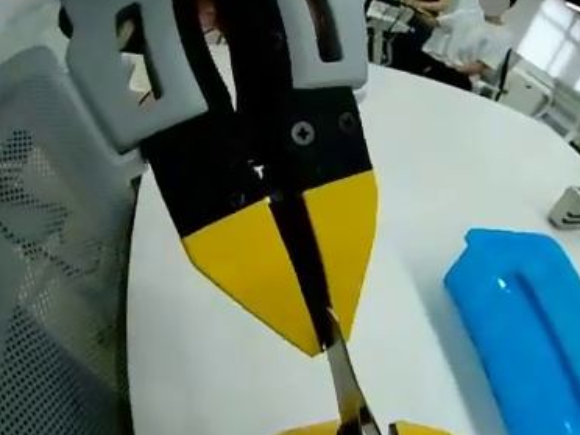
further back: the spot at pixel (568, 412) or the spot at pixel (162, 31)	The spot at pixel (568, 412).
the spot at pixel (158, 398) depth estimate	0.147 meters.
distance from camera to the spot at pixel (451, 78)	1.746 meters.
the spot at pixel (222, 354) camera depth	0.172 meters.
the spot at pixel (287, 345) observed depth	0.182 meters.
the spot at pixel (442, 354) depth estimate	0.189 meters.
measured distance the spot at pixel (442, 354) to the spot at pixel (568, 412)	0.130 meters.
